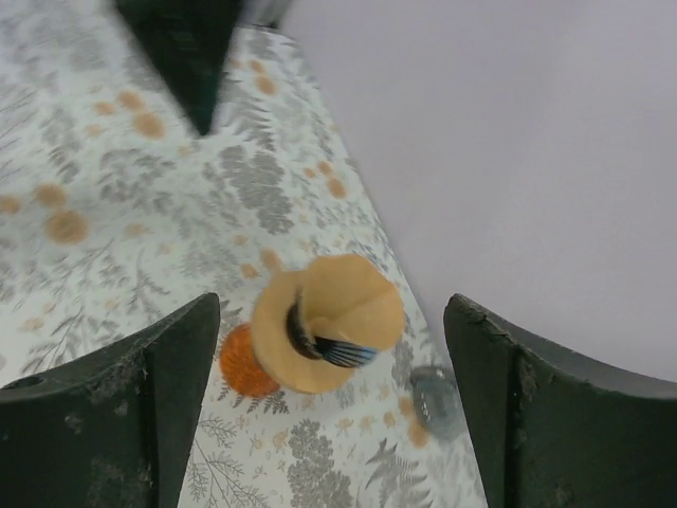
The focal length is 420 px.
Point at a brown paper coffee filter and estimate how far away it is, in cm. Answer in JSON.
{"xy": [351, 304], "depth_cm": 39.4}
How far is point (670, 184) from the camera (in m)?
0.441
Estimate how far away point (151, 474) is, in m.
0.095
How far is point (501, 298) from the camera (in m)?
0.607
